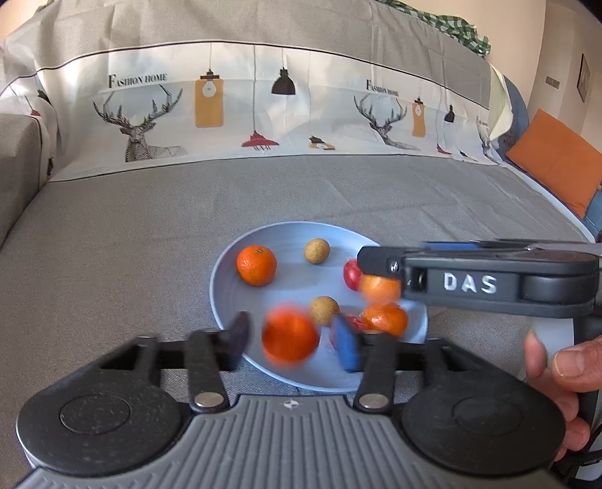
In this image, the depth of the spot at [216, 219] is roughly 348 mm.
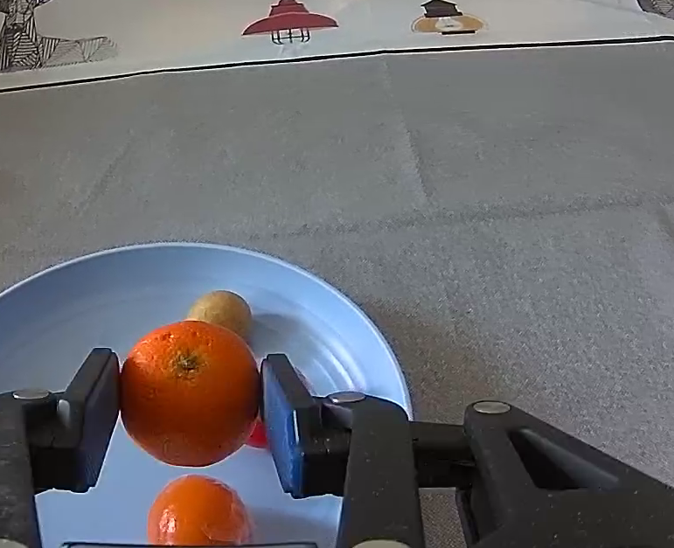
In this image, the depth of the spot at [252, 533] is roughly 215 mm.
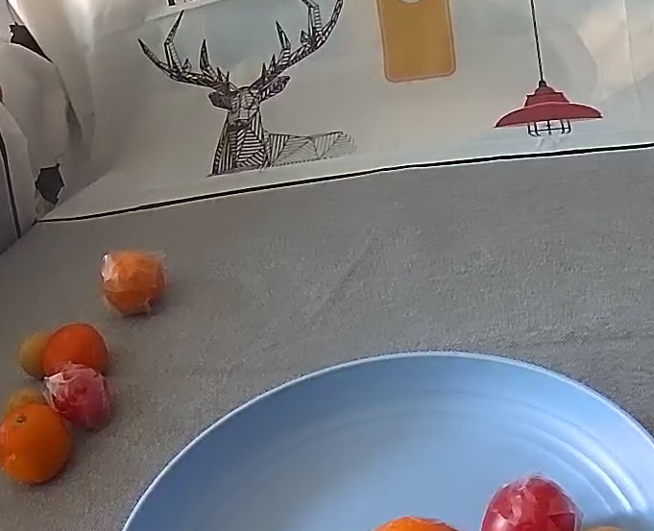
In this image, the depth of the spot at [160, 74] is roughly 646 mm.
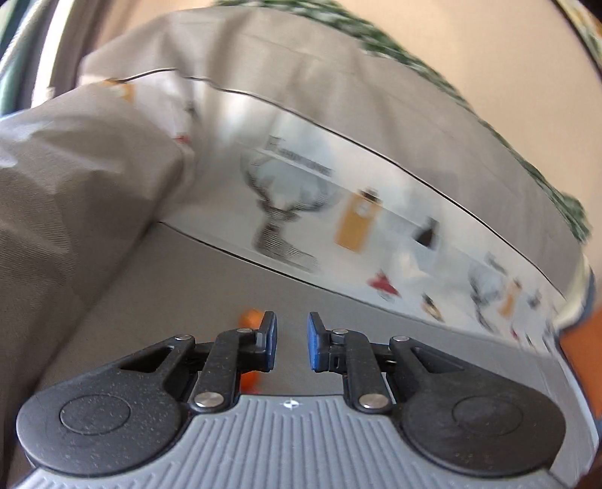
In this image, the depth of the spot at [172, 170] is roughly 298 mm.
